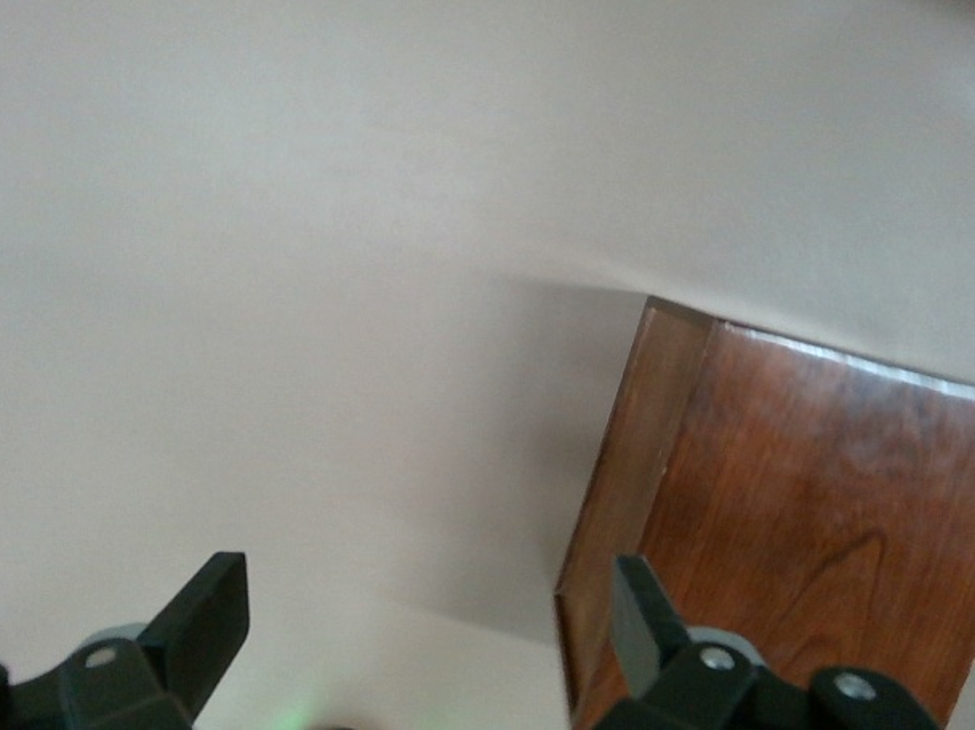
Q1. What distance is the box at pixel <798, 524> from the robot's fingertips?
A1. 37.1 centimetres

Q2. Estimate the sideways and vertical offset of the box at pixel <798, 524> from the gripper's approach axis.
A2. 24.4 centimetres to the right, then 8.3 centimetres down

